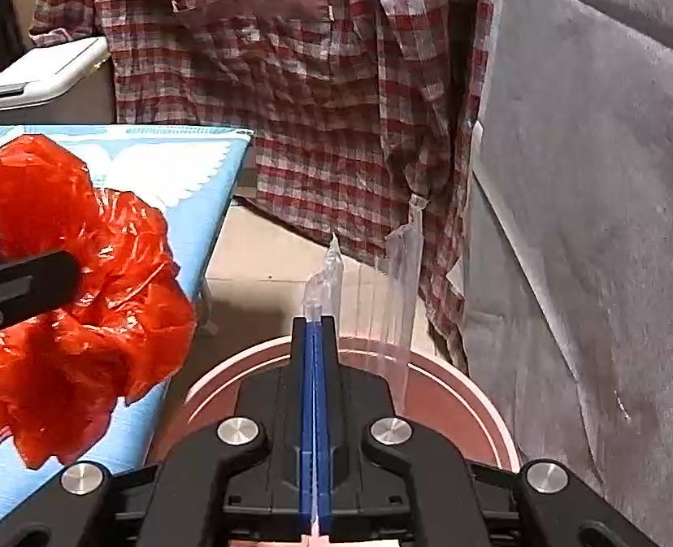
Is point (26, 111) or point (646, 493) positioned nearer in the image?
point (646, 493)

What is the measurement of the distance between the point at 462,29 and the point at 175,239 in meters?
0.343

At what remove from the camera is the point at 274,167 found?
33.43 inches

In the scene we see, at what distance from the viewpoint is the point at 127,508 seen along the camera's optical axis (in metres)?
0.069

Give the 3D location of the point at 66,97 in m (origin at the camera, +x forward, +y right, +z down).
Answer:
(0.684, -0.436, -0.275)

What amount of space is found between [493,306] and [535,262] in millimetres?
86

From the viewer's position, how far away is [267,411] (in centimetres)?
9.0

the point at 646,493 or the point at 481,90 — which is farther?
the point at 481,90

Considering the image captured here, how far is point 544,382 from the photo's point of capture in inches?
11.93

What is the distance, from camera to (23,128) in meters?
0.516

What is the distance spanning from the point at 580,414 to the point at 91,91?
85.4 centimetres

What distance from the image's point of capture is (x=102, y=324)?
150mm

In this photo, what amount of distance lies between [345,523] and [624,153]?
21.2cm

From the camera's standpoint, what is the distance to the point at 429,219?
688 millimetres

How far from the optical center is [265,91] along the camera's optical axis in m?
0.759

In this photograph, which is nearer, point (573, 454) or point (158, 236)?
point (158, 236)

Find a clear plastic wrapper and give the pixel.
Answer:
[385,298]

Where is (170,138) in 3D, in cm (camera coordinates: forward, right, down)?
(52.1, -18.5, -14.8)
